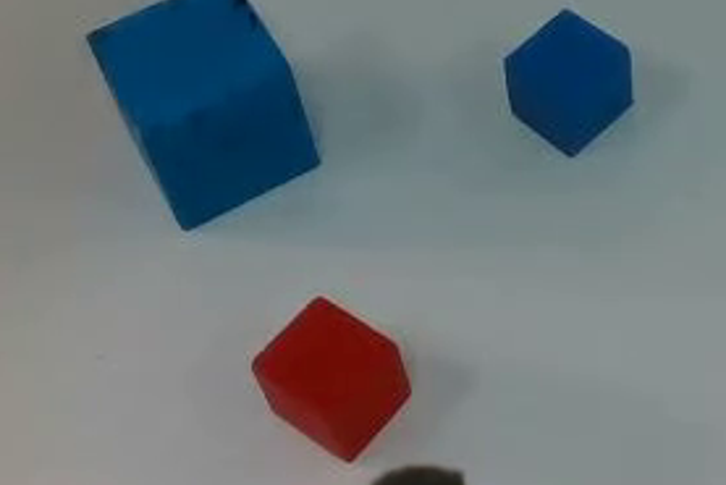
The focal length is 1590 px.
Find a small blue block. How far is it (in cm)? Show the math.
Position in the image: (570, 72)
Opposite edges: (528, 123), (613, 38)
Apparent size = √((613 - 528)² + (123 - 38)²) = 120 px
Physical size ≈ 3.9 cm
Depth = focal length · physical size / apparent size = 1590 · 3.9 / 120 = 51.7 cm
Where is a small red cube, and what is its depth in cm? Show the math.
Position in the image: (331, 373)
Opposite edges: (283, 331), (384, 423)
Apparent size = √((384 - 283)² + (423 - 331)²) = 137 px
Physical size ≈ 3.8 cm
Depth = focal length · physical size / apparent size = 1590 · 3.8 / 137 = 44.1 cm
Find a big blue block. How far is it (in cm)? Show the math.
Position in the image: (203, 85)
Opposite edges: (160, 0), (258, 195)
Apparent size = √((258 - 160)² + (195 - 0)²) = 218 px
Physical size ≈ 6.8 cm
Depth = focal length · physical size / apparent size = 1590 · 6.8 / 218 = 49.6 cm
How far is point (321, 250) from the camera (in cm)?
49.4
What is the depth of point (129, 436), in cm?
45.8
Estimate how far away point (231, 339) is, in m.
0.476
